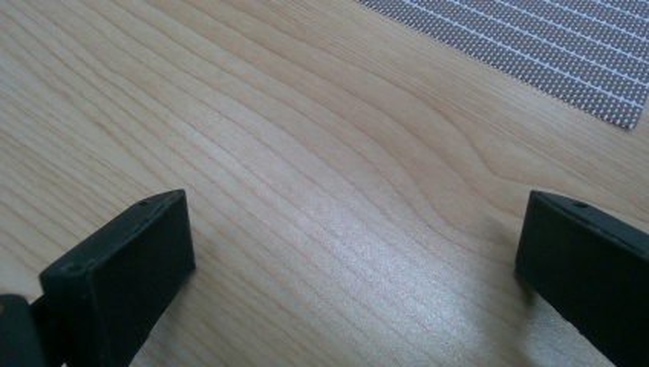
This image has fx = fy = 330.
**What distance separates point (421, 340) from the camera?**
Its depth is about 8.7 cm.

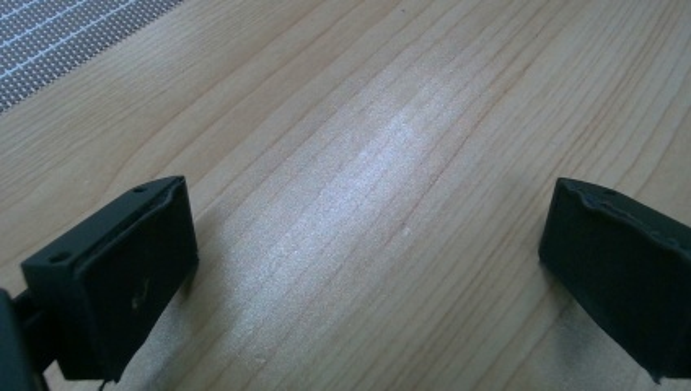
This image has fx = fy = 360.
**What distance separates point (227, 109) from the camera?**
Its depth is about 11.5 cm.

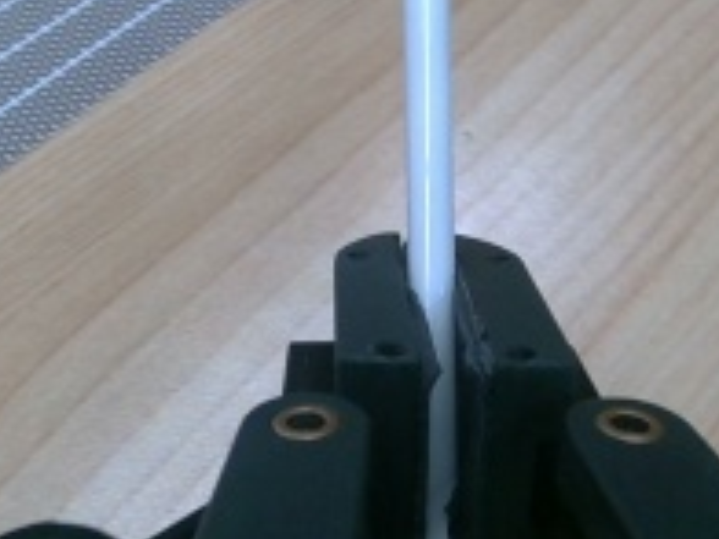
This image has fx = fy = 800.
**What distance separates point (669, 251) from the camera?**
Its depth is about 16.3 cm.

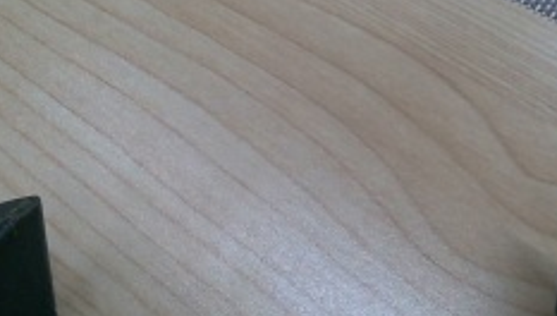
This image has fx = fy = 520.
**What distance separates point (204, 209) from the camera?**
Its depth is about 10.5 cm.

